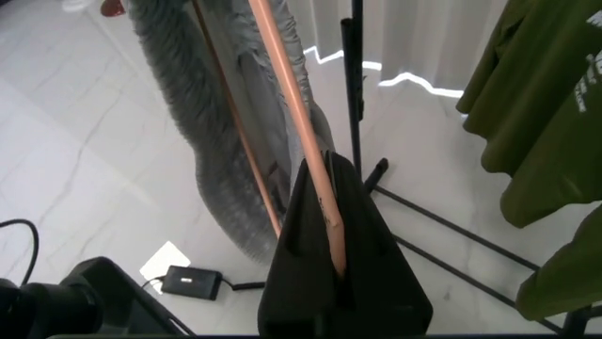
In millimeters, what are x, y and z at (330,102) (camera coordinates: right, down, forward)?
(151, -331, 1503)

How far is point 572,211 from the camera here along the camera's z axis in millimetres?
1019

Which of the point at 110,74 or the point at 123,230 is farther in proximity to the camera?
the point at 110,74

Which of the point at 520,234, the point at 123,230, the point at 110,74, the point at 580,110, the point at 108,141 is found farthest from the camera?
the point at 110,74

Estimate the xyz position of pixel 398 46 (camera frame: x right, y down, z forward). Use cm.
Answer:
(44.4, -55.2, 136.2)

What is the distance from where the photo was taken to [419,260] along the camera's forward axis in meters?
1.023

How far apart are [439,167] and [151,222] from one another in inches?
47.36

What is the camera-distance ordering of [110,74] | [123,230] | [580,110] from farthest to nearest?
[110,74] → [123,230] → [580,110]

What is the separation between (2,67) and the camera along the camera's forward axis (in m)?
2.065

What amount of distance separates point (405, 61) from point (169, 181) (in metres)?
1.223

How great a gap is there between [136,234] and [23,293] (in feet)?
3.278

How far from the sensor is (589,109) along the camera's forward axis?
403 millimetres

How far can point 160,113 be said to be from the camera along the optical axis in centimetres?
161.1

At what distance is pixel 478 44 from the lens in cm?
114.3

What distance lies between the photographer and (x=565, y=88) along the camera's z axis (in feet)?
1.486

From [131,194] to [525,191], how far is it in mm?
1426

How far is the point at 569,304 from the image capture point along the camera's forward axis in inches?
20.26

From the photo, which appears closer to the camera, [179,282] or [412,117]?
[179,282]

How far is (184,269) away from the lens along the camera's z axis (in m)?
1.108

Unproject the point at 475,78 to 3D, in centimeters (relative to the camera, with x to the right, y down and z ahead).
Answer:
(38.9, -20.0, 66.6)

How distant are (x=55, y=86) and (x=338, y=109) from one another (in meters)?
1.781

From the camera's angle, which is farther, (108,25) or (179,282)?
(108,25)

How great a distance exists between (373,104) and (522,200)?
940mm
